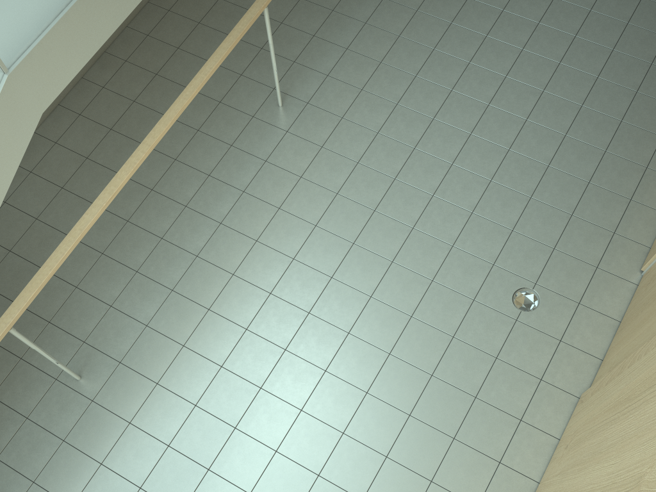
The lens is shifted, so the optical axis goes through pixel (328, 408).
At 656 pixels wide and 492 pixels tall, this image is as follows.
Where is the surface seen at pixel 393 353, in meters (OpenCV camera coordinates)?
(0.45, -0.38, 3.74)

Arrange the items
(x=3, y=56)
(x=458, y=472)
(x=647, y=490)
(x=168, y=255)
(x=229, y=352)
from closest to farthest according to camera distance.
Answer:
(x=647, y=490), (x=3, y=56), (x=458, y=472), (x=229, y=352), (x=168, y=255)

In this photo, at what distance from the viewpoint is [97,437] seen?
366cm

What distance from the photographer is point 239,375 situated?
12.3ft

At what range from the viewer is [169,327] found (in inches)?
153

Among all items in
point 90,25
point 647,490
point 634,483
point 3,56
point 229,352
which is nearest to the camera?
point 647,490

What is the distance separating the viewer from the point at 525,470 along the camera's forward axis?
3461 mm

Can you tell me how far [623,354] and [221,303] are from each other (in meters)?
2.64

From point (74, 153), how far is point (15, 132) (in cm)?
198

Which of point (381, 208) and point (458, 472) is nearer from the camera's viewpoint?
point (458, 472)

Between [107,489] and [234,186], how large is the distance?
2438 millimetres

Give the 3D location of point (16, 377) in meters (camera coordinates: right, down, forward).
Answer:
(-2.18, -0.22, 3.82)

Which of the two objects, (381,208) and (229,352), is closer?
(229,352)

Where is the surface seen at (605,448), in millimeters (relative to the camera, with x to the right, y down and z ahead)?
(1292, 185, 2531)

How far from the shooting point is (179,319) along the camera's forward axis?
389cm

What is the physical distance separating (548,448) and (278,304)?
2.07m

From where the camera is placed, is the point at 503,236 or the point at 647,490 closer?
the point at 647,490

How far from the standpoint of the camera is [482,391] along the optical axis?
3627 millimetres

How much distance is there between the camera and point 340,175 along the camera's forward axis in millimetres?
4188

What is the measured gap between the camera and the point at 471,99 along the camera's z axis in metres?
4.34

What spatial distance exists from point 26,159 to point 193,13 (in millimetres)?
1954

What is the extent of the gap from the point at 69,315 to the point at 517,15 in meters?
4.40

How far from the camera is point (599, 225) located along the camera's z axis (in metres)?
3.96
